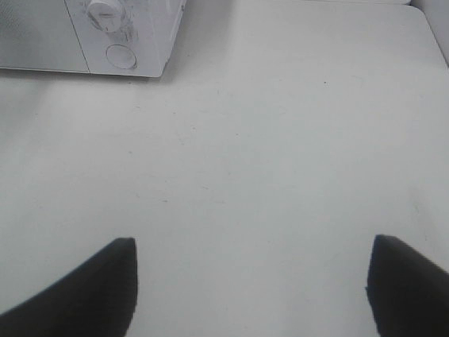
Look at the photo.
The round button at pixel [120, 56] is located 44 cm from the end effector's fingertips.
